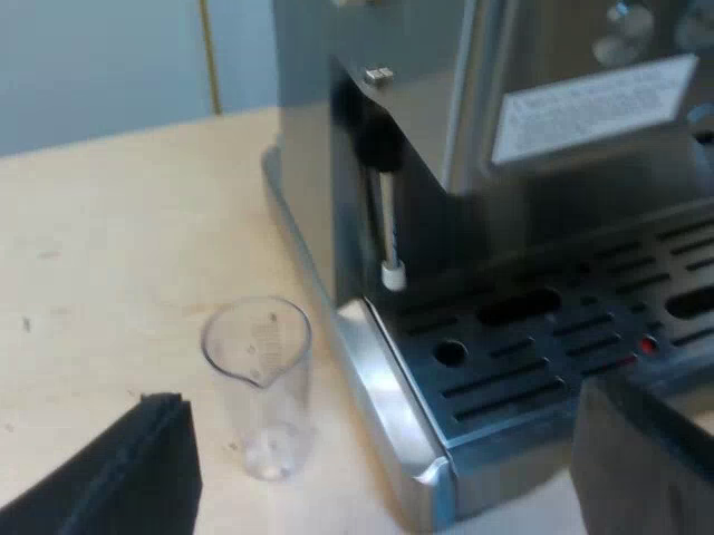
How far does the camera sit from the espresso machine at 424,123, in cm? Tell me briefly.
Estimated at 23.4 cm.
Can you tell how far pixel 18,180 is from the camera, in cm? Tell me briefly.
Roughly 58.2 cm from the viewpoint.
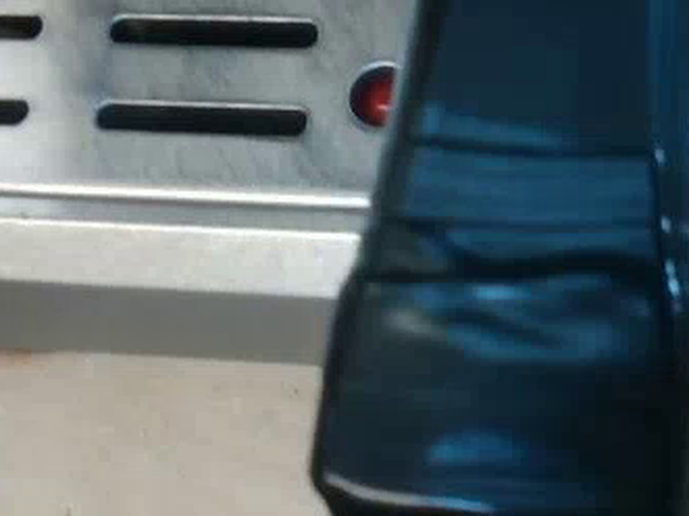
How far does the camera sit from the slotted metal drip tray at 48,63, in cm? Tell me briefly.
Estimated at 22.7 cm.
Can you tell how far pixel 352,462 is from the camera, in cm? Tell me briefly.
Roughly 8.5 cm from the viewpoint.
